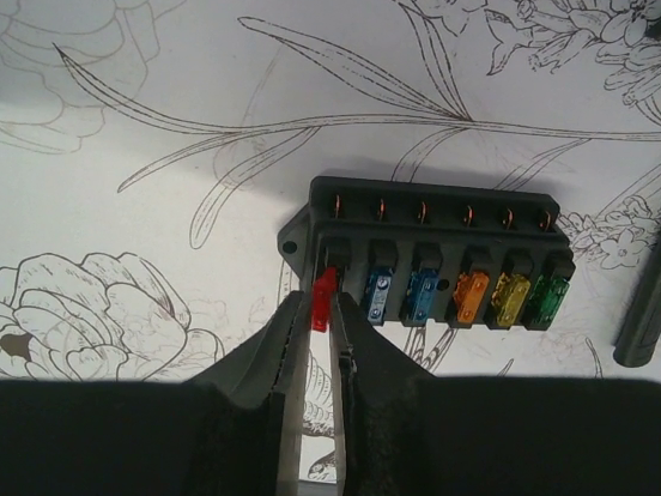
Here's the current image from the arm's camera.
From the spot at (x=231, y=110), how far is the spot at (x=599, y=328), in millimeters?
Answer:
~194 mm.
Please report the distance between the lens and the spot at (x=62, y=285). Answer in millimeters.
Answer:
~184 mm.
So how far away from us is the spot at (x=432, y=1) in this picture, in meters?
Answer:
~0.143 m.
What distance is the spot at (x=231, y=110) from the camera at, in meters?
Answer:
~0.155 m.
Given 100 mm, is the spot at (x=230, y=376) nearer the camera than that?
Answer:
Yes.
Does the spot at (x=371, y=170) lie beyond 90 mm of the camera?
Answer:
Yes.
